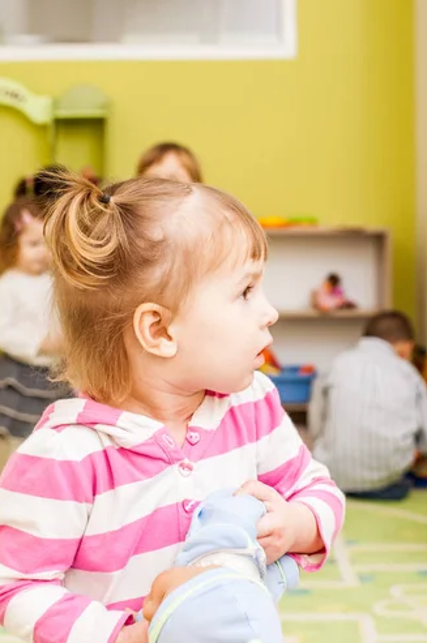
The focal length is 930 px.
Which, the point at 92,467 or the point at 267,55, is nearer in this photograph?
the point at 92,467

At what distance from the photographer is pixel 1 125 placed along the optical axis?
371cm

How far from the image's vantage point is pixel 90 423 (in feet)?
2.53

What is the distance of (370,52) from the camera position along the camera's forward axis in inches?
145

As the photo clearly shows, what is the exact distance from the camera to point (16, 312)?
2569 millimetres

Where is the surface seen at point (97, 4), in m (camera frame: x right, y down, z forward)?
(-0.46, -1.26, 3.71)

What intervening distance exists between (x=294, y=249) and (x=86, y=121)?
967mm

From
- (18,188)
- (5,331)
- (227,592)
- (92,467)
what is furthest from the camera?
(18,188)

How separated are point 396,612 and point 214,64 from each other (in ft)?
8.49

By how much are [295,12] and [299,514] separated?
321 centimetres

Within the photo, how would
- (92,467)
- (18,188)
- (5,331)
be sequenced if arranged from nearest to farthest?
1. (92,467)
2. (5,331)
3. (18,188)

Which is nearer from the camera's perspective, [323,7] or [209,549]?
[209,549]

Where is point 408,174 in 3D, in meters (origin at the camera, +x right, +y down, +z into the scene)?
(0.77, -0.59, 3.72)

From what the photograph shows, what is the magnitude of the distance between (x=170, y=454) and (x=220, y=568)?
0.15 metres

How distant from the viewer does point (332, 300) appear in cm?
355

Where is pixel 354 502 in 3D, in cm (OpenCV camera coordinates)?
(37, 48, 246)

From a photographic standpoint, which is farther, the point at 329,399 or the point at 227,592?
the point at 329,399

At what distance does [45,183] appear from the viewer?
0.87m

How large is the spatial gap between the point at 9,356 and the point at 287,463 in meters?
1.81

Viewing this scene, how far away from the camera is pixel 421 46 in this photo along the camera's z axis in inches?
141

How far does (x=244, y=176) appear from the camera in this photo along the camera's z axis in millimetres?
3707

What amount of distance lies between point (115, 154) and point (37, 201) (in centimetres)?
292

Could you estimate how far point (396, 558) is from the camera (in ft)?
6.33
